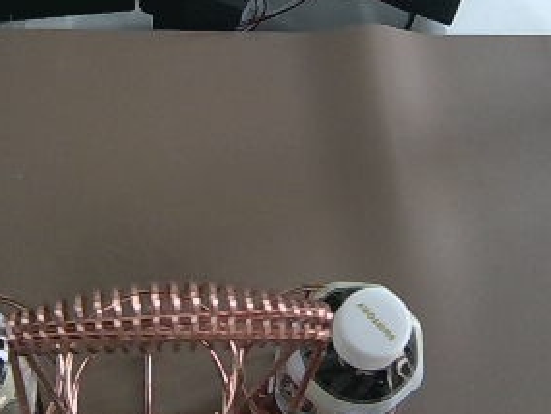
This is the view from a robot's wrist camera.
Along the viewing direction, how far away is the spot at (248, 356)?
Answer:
575 mm
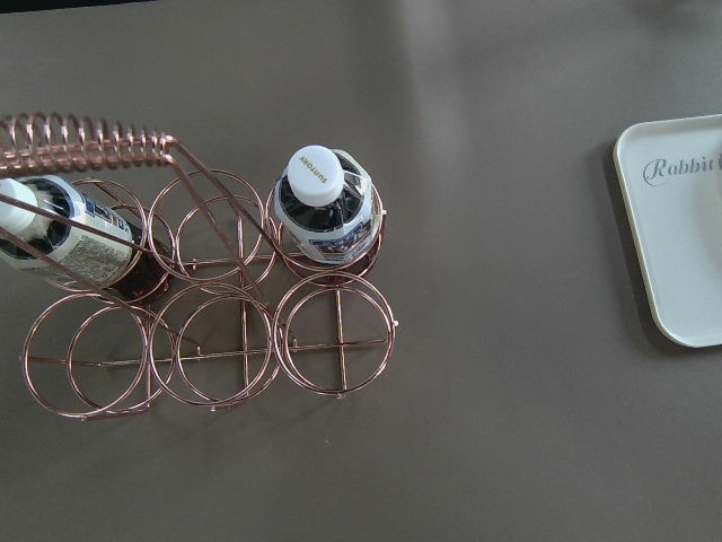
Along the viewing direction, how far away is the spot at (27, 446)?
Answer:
459 mm
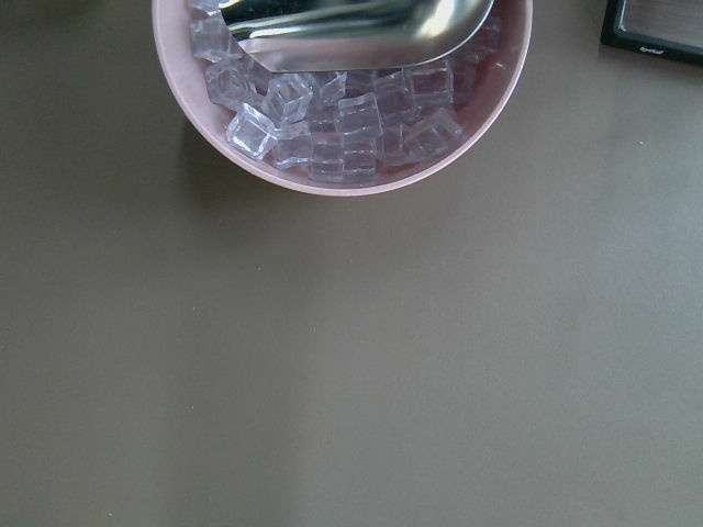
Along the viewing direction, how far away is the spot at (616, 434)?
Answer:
355 mm
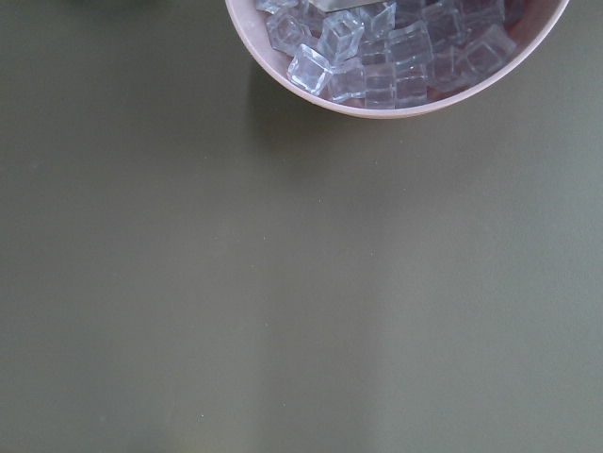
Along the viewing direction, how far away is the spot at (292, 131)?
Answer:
343 mm
